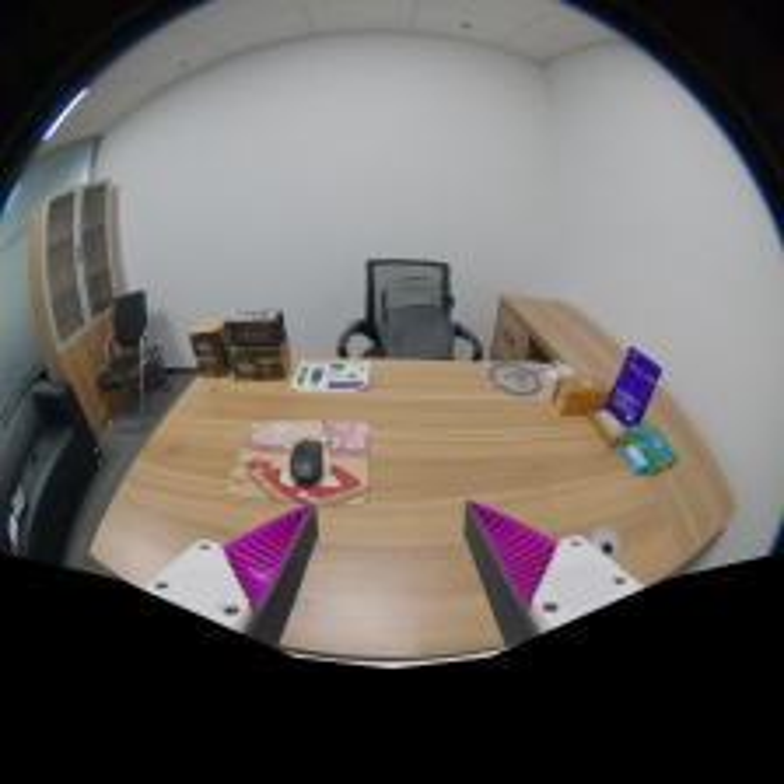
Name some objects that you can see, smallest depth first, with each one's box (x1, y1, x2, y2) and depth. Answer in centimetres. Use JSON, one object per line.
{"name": "black computer mouse", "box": [290, 441, 322, 486], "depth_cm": 51.4}
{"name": "purple box", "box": [606, 346, 662, 427], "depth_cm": 59.1}
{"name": "small brown box", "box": [588, 410, 626, 448], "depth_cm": 62.0}
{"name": "small brown box", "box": [553, 374, 609, 416], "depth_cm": 64.9}
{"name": "dark brown cardboard box", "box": [228, 308, 287, 346], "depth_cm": 69.3}
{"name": "small brown box", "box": [189, 318, 228, 378], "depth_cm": 69.8}
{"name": "small brown box", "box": [231, 336, 290, 382], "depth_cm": 73.7}
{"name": "black chair", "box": [336, 259, 483, 360], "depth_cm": 137.8}
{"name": "wooden cabinet", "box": [490, 298, 560, 360], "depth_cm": 138.0}

